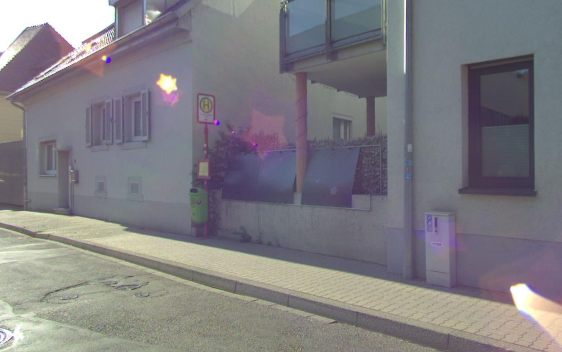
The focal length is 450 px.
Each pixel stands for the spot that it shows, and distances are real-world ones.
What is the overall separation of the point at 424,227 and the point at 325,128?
29.5 feet

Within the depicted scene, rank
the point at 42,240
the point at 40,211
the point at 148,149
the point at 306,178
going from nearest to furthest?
the point at 306,178
the point at 42,240
the point at 148,149
the point at 40,211

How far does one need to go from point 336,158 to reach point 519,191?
313 centimetres

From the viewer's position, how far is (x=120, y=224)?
1232 centimetres

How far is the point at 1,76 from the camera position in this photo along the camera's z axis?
27858 millimetres

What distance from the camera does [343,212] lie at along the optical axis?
23.9 feet

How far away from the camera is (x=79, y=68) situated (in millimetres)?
14286

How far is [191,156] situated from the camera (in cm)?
1021

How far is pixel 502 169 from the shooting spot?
5.58 meters

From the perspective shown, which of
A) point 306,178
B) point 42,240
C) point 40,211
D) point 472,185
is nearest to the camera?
point 472,185

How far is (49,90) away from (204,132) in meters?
10.0

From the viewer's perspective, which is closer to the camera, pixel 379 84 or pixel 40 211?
pixel 379 84

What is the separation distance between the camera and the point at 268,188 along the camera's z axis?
875cm

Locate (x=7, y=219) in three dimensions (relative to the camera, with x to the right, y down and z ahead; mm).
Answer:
(-8354, 1293, 14114)

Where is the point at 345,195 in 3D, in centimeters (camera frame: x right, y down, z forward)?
(105, 29, 724)

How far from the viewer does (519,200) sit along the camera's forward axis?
5.11 metres

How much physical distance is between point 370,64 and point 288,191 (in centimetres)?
264

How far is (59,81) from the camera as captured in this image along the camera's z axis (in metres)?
15.9

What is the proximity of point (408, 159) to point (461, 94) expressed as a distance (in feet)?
3.38

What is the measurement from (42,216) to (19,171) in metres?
7.88

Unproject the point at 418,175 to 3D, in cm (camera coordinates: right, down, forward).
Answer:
(184, -1, 595)

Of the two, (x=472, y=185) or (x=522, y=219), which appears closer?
(x=522, y=219)

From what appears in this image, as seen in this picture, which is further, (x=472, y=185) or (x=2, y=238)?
(x=2, y=238)
